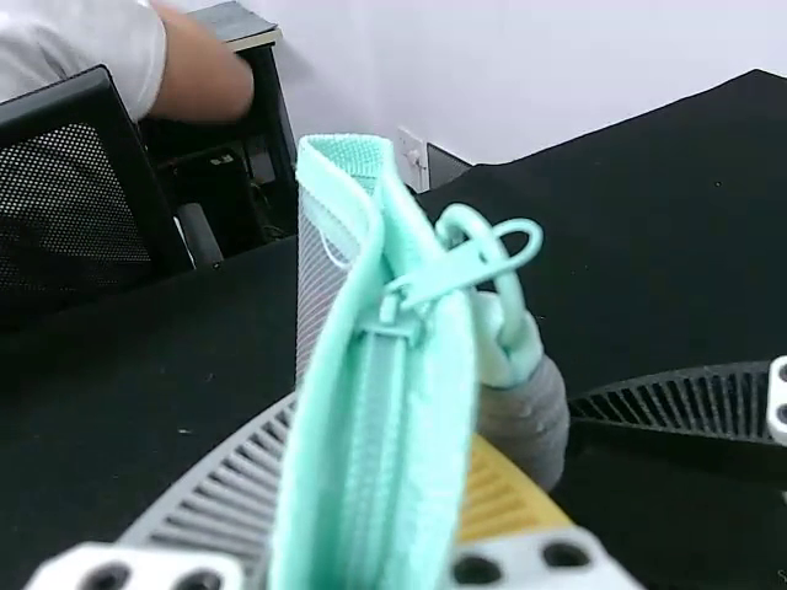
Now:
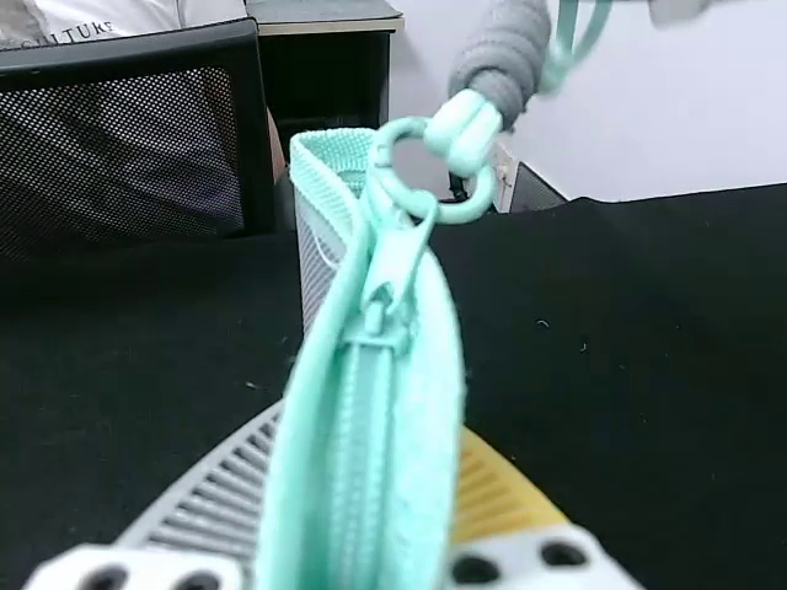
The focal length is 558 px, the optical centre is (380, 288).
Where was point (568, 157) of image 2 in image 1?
[471, 128]
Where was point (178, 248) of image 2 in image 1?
[83, 317]
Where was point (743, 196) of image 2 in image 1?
[626, 127]
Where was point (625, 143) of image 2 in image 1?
[518, 102]
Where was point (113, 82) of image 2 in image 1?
out of view
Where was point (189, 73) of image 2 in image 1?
[52, 134]
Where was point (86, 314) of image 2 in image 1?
out of view
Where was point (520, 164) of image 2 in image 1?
[428, 144]
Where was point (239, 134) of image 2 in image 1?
[124, 184]
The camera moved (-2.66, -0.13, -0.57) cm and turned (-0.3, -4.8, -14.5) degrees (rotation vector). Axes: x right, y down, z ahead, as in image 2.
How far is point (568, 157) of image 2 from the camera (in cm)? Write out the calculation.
Same point in image 1: (471, 128)
Lens distortion: small
With the camera's turn undone = (471, 128) rotated by (0.3, 4.8, 14.5) degrees = (558, 156)
Shift in x = 558 - 568 = -10 px
Pixels from centre = 558 - 380 = 178 px
Depth = (focal length * move right - pixels from centre * move ahead) / shift = (558 * (-2.66) - 178 * (-0.57)) / (-10) = (-1484.28 - (-101.46)) / (-10) = -1382.82 / (-10) = 138.3 cm
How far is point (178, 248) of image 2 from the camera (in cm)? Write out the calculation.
Same point in image 1: (83, 317)
Lens distortion: small
With the camera's turn undone = (83, 317) rotated by (0.3, 4.8, 14.5) degrees = (143, 246)
Shift in x = 143 - 178 = -35 px
Pixels from centre = 143 - 380 = -237 px
Depth = (focal length * move right - pixels from centre * move ahead) / shift = (558 * (-2.66) - (-237) * (-0.57)) / (-35) = (-1484.28 - 135.09) / (-35) = -1619.37 / (-35) = 46.3 cm
